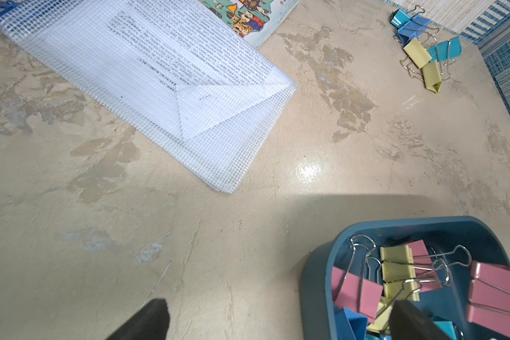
Q1. Move the end effector until it points at the blue clip at pixel (352, 324) — how far in each direction, sideways and vertical?
A) left: 5.6 centimeters; up: 9.9 centimeters
B) right: 5.6 centimeters; up: 9.9 centimeters
C) left: 5.6 centimeters; down: 9.9 centimeters
D) right: 5.6 centimeters; down: 9.9 centimeters
A1. D) right: 5.6 centimeters; down: 9.9 centimeters

Q2. Give me the depth of the blue clip at pixel (352, 324).
A) 9.0 centimeters
B) 40.9 centimeters
C) 19.2 centimeters
A2. C) 19.2 centimeters

